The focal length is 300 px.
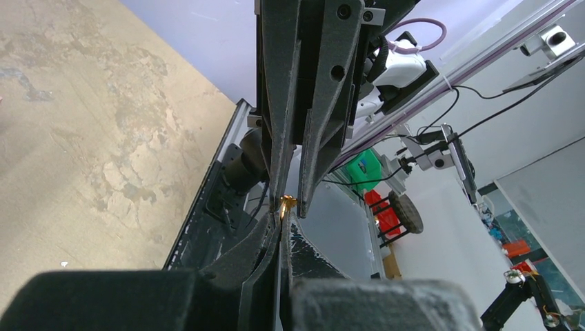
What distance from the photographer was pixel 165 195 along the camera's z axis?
450 millimetres

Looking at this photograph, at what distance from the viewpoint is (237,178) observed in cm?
53.7

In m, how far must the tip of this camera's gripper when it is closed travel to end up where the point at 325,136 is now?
0.062

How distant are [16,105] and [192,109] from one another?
0.293 meters

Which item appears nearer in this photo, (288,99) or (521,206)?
(288,99)

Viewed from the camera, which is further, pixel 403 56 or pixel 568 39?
pixel 568 39

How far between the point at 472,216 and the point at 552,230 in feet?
1.913

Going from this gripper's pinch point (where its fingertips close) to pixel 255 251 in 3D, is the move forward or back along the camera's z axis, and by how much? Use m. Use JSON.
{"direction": "back", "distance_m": 0.057}

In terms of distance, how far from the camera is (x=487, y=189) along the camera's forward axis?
277.2 centimetres

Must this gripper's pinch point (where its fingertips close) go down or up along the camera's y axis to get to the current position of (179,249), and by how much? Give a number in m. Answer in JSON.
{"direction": "down", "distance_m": 0.089}

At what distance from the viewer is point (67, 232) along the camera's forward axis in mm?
324

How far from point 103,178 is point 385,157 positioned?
3.814 feet

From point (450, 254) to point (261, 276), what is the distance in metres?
2.718

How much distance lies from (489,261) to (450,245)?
299mm

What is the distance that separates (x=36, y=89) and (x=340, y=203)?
723 mm

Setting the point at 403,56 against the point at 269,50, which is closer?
the point at 269,50

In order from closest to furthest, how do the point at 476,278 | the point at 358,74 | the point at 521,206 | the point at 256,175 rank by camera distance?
the point at 358,74 → the point at 256,175 → the point at 476,278 → the point at 521,206

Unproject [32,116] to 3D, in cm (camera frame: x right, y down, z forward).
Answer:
(-32.7, -6.3, 36.2)

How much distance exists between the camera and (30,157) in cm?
33.7

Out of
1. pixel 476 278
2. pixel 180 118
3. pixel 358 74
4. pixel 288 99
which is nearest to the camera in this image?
pixel 288 99

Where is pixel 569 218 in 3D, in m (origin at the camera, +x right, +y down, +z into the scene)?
(2.102, 0.390, 2.262)

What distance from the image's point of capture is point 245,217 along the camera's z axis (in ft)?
1.789

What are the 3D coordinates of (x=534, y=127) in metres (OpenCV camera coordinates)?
(1.957, -0.338, 2.409)

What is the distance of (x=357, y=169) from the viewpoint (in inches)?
41.00

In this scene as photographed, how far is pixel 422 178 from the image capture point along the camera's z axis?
9.475 ft

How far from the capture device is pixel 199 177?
1.717ft

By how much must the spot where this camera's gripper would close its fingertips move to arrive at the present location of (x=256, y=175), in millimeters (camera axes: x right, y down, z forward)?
(-63, -12, 371)
